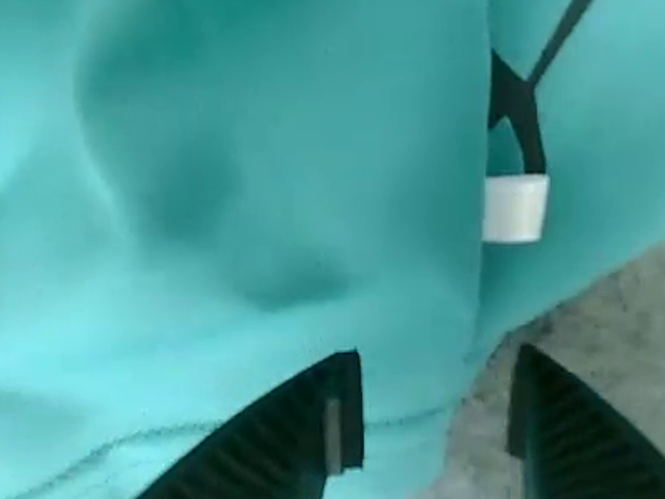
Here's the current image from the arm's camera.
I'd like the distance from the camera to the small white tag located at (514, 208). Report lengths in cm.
14.6 centimetres or so.

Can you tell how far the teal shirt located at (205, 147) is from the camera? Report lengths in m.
Roughly 0.142 metres from the viewpoint.

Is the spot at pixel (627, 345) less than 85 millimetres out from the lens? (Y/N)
N.

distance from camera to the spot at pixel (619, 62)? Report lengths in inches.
5.2 inches.

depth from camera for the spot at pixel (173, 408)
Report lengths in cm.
17.5 centimetres from the camera.

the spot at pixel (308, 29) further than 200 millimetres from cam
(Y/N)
N.

